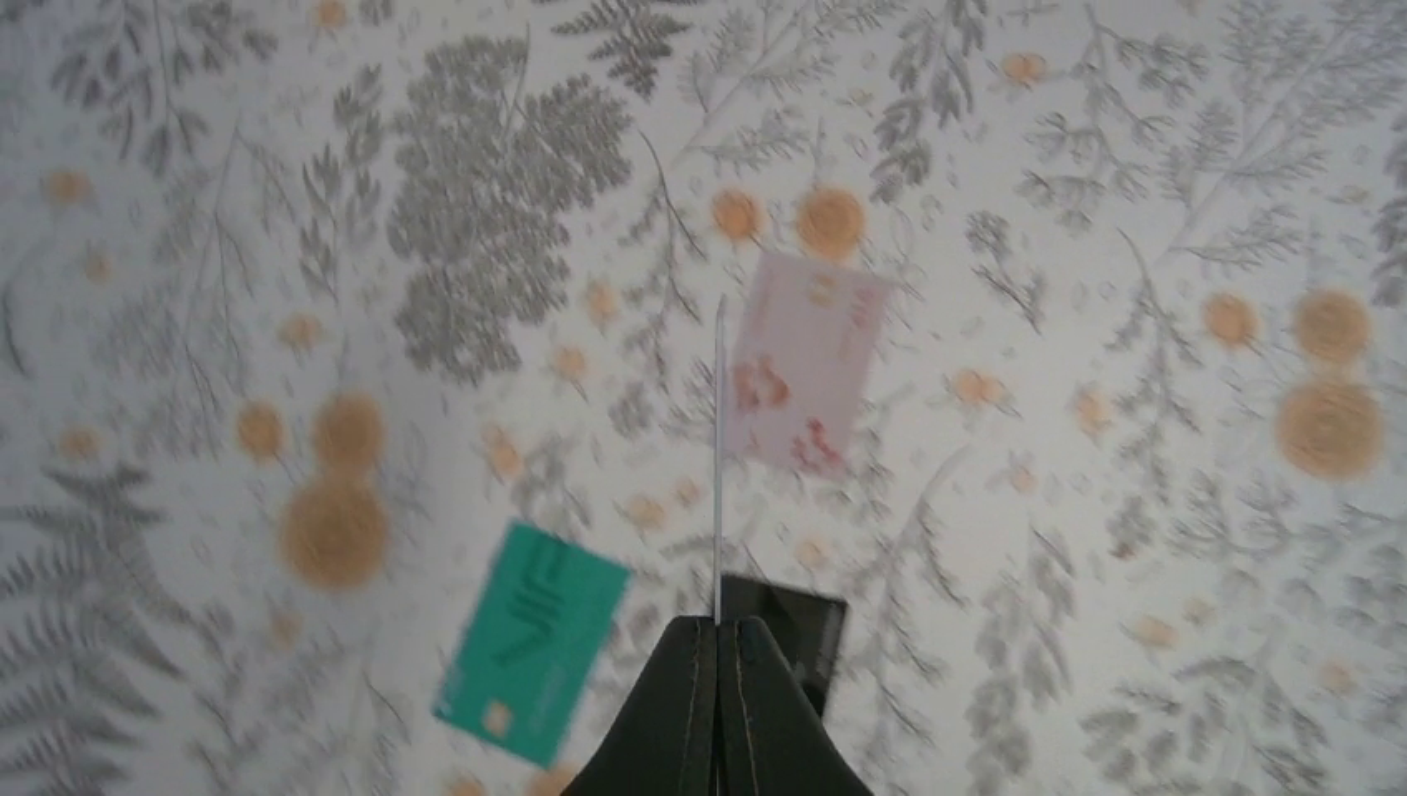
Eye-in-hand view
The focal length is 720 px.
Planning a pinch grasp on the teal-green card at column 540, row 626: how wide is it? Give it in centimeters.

Approx. 5.2 cm.

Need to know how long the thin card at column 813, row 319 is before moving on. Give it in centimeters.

Approx. 8.5 cm.

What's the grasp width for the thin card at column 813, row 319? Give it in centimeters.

Approx. 5.2 cm.

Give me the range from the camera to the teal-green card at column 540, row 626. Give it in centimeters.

Approx. 28.8 cm.

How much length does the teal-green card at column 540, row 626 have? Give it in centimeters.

Approx. 8.4 cm.

